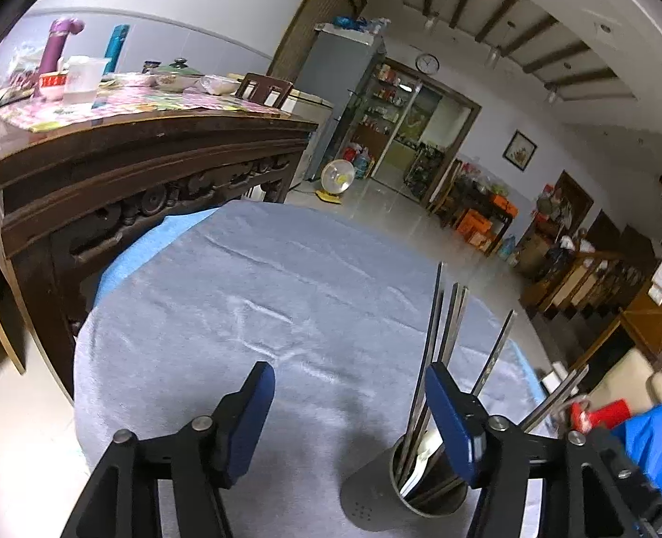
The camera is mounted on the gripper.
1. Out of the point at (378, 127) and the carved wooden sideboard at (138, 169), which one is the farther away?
the point at (378, 127)
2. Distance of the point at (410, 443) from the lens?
19 cm
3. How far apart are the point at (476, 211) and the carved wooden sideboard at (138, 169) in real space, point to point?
441 cm
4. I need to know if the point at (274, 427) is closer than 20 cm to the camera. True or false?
false
